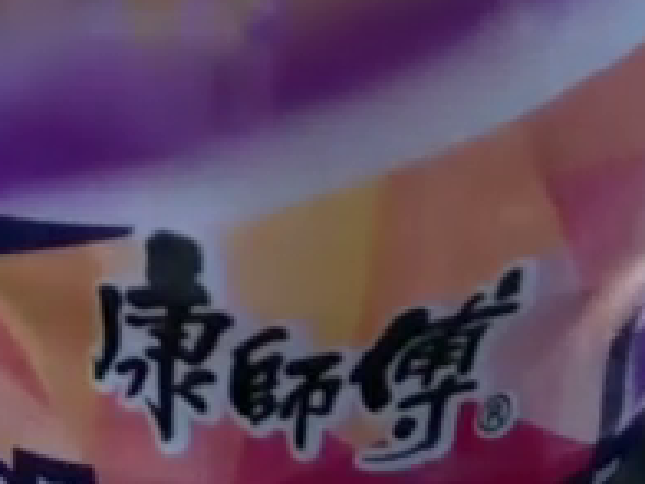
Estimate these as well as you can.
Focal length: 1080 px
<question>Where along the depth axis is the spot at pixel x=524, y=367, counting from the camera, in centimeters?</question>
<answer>approx. 7.2 cm</answer>
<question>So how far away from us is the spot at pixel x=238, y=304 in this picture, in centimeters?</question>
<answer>approx. 6.4 cm</answer>
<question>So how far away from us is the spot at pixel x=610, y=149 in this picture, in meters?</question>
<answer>approx. 0.066 m</answer>
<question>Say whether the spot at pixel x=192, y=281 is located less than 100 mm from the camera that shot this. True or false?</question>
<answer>true</answer>
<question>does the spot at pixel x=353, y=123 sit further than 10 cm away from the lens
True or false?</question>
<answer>false</answer>
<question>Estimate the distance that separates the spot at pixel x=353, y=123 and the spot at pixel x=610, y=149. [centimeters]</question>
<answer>approx. 1.6 cm</answer>
